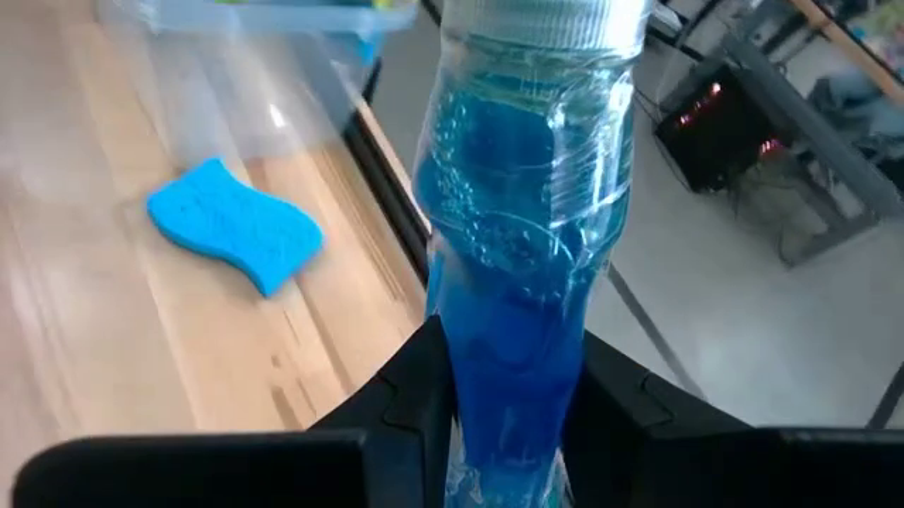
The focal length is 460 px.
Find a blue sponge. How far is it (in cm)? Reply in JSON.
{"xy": [230, 223], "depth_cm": 32.7}
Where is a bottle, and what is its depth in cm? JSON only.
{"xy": [523, 170], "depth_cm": 7.2}
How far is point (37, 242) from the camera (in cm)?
28.3
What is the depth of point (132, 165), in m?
0.335
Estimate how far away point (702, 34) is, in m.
3.232
